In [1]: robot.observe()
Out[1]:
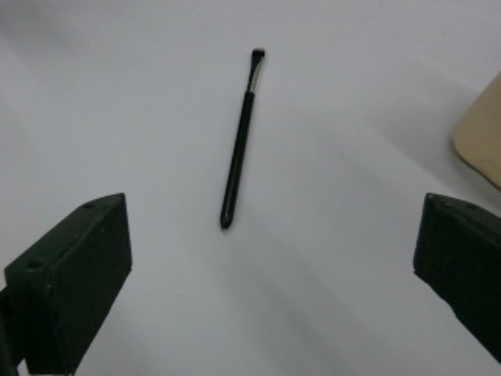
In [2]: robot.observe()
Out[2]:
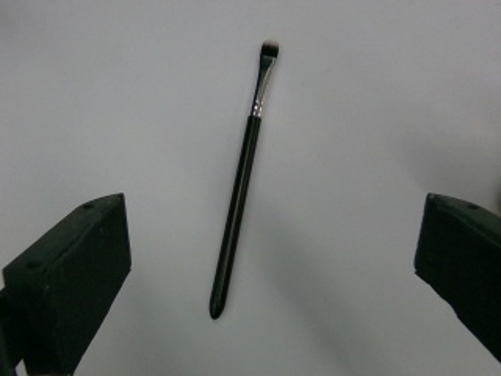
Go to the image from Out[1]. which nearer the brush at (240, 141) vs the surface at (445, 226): the surface at (445, 226)
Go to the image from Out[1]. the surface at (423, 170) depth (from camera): 21.7 centimeters
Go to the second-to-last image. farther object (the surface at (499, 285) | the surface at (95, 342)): the surface at (95, 342)
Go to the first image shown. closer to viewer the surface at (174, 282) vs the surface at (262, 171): the surface at (174, 282)
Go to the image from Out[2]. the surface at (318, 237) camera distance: 17.0 centimeters
